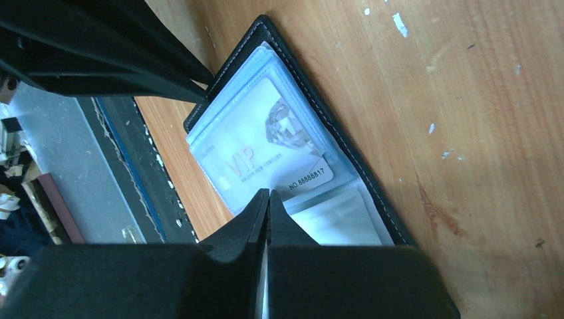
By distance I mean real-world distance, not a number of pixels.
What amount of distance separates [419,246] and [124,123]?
26.3 cm

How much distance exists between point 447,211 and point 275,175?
0.255 feet

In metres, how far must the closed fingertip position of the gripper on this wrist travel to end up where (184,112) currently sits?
0.09

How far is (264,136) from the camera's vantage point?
0.462 ft

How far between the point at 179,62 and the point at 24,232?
99.6 cm

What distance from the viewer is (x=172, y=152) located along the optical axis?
23.1 centimetres

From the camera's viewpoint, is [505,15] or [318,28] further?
[318,28]

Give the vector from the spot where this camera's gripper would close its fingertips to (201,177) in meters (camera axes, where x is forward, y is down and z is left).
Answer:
(0.068, -0.004, 0.053)

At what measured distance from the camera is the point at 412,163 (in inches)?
4.45

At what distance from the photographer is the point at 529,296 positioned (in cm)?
10.3

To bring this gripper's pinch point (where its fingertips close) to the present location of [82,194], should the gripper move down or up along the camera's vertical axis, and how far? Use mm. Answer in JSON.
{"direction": "down", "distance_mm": 40}

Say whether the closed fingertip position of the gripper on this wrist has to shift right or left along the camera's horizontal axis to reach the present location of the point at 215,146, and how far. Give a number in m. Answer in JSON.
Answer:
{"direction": "left", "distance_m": 0.031}

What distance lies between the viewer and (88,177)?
396 mm

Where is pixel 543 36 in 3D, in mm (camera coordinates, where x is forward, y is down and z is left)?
(79, -33, -73)

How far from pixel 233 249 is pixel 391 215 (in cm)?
7.7

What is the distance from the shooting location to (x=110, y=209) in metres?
0.39

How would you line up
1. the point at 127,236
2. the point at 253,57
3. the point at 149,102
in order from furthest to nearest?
1. the point at 127,236
2. the point at 149,102
3. the point at 253,57

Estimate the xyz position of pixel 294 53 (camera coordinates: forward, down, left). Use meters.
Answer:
(0.129, -0.047, -0.007)

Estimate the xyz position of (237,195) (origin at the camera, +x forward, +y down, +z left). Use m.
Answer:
(0.174, 0.023, 0.026)

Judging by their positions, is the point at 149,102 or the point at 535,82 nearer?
the point at 535,82

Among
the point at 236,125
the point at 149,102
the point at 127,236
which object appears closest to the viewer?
the point at 236,125

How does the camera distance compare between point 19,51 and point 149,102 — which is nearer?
point 19,51

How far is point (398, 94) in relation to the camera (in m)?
0.11

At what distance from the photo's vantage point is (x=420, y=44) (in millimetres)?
97

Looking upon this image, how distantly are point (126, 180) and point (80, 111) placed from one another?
99 mm

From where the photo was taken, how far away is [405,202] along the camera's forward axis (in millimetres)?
120

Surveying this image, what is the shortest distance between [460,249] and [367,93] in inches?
2.85
